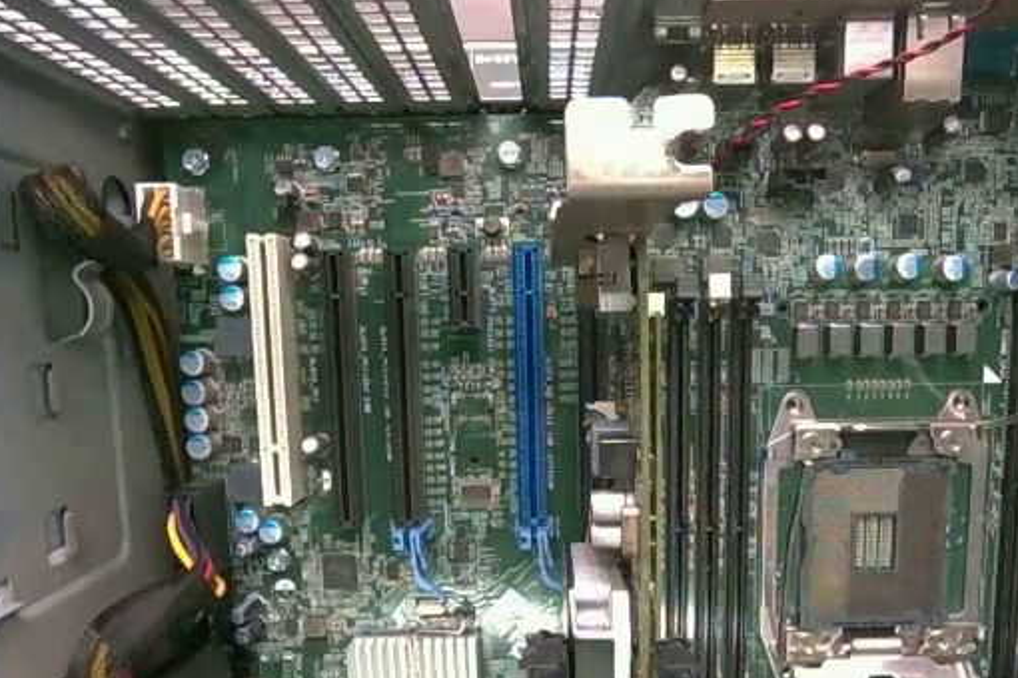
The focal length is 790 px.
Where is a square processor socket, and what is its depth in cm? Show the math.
Position in the image: (875, 515)
Edges: (874, 463), (874, 627)
Apparent size = 627 - 463 = 164 px
Real size: about 5.7 cm
Depth = focal length * real size / apparent size = 790 * 5.7 / 164 = 27.5 cm
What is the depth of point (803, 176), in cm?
24.2
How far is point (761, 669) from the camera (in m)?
0.274
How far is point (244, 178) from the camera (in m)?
0.252
